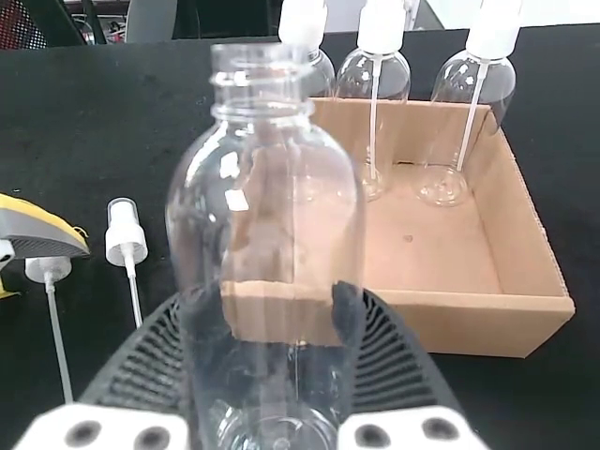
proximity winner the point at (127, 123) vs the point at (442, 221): the point at (442, 221)
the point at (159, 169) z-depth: 11.2 inches
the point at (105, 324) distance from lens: 8.9 inches
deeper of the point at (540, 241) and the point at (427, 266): the point at (427, 266)
